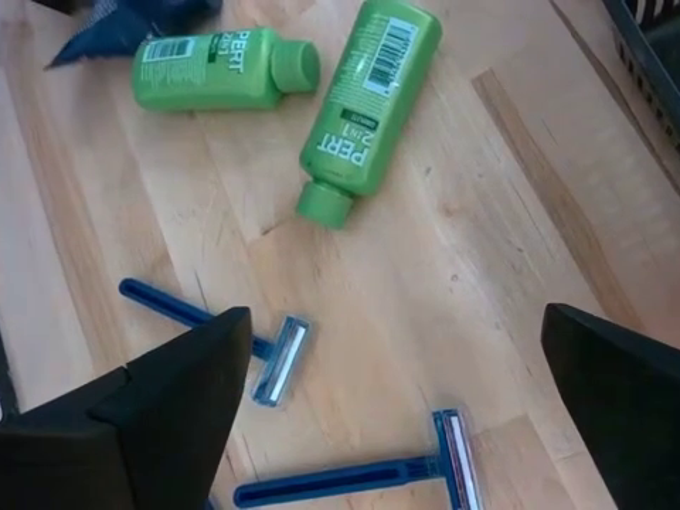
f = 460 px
[request] The green bottle at (230, 70) is the target. How far do I shift sideways and vertically to align? [cm]
[reply] Jog 7.4 cm to the left and 6.0 cm up.
[request] what correction lines the end effector up with the blue razor at (279, 353)? horizontal and vertical
[cm]
[reply] Correction is 4.9 cm to the left and 5.9 cm down.
[request] Tell me the distance from the viewpoint to the green bottle at (230, 70). [cm]
[reply] 21.5 cm, roughly.
